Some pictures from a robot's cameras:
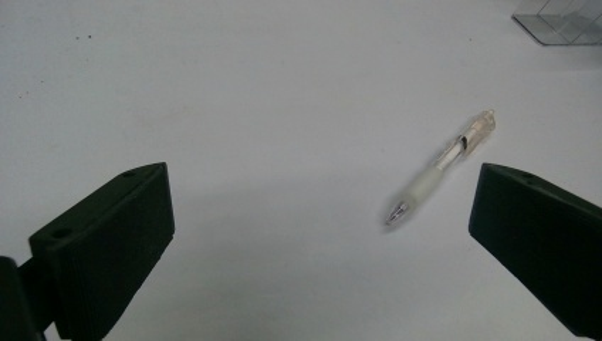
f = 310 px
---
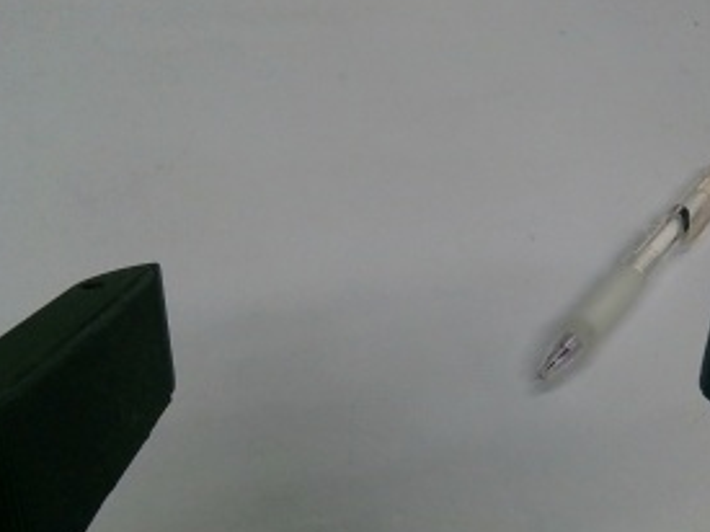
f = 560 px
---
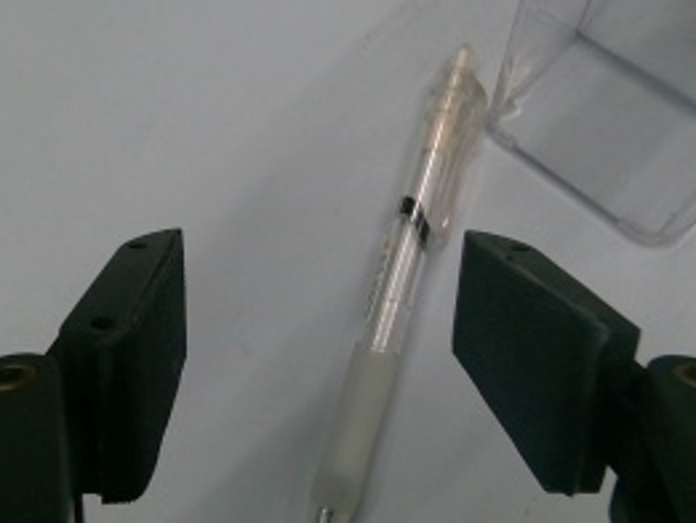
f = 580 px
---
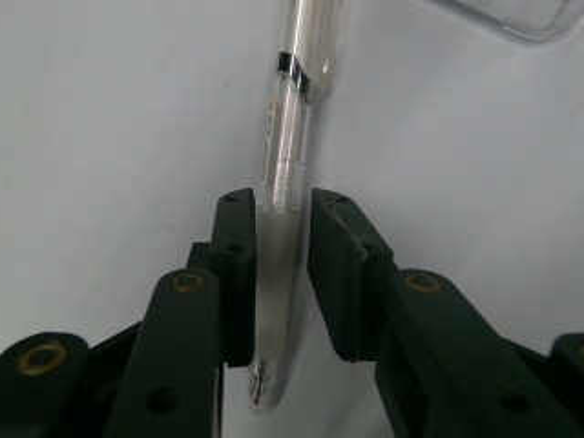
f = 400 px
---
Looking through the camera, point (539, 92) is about 10 cm away.
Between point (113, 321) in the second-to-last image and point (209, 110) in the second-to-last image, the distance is 13 cm.
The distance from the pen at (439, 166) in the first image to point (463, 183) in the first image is 2 cm.
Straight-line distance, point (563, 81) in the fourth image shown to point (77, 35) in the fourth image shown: 15 cm.
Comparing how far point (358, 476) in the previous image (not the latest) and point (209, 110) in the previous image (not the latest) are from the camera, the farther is point (209, 110) in the previous image (not the latest).
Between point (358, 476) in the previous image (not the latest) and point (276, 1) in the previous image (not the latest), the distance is 15 cm.
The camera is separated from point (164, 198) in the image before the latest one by 17 cm.
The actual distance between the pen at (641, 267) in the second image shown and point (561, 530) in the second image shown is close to 10 cm.
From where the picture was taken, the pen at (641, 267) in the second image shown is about 20 cm away.
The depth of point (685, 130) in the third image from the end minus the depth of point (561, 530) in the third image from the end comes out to 10 cm.
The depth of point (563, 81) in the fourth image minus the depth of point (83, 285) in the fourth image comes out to -2 cm.
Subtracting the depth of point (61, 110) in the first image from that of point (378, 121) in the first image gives 4 cm.
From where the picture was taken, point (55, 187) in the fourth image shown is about 13 cm away.
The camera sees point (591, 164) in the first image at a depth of 25 cm.
